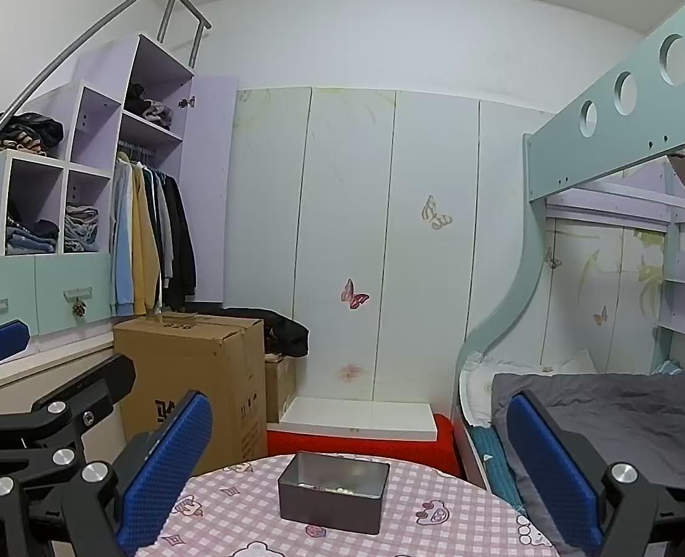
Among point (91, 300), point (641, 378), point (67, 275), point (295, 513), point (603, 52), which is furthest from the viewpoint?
point (603, 52)

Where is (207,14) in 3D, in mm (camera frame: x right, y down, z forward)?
(-788, -1511, 1700)

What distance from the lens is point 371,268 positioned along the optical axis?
1657 mm

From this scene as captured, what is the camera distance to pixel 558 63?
1505mm

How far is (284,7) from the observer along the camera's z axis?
1653 millimetres

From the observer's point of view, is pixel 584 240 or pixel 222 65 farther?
pixel 222 65

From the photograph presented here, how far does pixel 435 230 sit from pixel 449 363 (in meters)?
0.599

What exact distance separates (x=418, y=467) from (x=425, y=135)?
141.0cm

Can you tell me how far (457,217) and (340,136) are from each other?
2.080ft

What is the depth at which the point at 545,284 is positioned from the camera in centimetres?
155.2

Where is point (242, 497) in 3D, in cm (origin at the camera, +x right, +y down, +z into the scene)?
(-15.4, 32.9, 49.4)

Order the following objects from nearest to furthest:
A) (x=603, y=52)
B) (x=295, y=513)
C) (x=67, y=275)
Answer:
(x=295, y=513) → (x=67, y=275) → (x=603, y=52)

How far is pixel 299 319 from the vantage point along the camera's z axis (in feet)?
5.601

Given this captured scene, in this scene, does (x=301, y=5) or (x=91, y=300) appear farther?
(x=301, y=5)

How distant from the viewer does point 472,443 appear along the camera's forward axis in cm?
123.6

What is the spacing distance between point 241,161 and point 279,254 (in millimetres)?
482

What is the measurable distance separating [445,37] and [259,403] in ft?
6.048

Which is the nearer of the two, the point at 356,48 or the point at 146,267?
the point at 146,267

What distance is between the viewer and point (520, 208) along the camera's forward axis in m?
1.554

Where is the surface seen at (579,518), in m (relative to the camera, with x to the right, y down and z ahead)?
(0.053, 0.055, 0.061)

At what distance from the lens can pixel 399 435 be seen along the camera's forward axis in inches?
54.12

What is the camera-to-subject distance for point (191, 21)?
5.600 ft

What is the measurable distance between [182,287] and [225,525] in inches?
50.27
